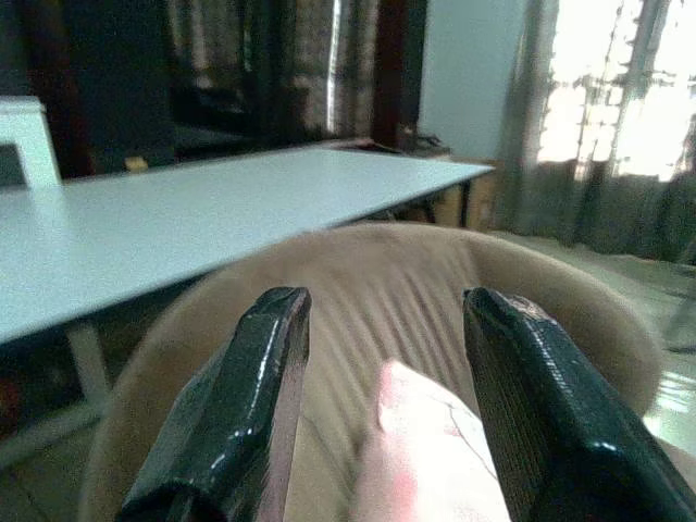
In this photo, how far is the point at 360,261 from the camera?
0.60 meters

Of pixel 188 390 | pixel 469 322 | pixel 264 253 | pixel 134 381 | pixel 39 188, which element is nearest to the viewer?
pixel 188 390

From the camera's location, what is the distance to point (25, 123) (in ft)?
3.20

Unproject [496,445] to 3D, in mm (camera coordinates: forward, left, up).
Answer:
(81, -27, -34)

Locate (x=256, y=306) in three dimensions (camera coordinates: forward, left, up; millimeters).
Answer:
(90, 19, -9)

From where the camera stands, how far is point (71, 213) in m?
0.80

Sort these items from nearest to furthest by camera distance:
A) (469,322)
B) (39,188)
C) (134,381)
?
(469,322), (134,381), (39,188)

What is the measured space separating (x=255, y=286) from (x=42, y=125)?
0.86 m

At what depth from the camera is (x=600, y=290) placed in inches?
27.83

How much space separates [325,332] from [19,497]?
2.959 ft

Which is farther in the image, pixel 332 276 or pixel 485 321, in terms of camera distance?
pixel 332 276

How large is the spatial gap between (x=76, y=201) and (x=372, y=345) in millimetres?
680

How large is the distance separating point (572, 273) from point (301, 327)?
2.395ft

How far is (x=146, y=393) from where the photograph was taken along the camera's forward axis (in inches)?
15.24

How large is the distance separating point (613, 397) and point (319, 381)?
0.43 metres

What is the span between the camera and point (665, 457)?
6.0 cm

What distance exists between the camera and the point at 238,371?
6.6 centimetres

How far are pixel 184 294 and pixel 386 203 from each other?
45.6cm

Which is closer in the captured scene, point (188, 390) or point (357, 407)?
point (188, 390)

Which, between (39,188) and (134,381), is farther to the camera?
(39,188)

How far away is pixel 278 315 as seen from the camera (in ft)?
0.26

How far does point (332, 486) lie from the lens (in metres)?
0.41

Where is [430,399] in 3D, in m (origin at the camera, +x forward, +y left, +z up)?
(0.366, -0.066, -0.116)
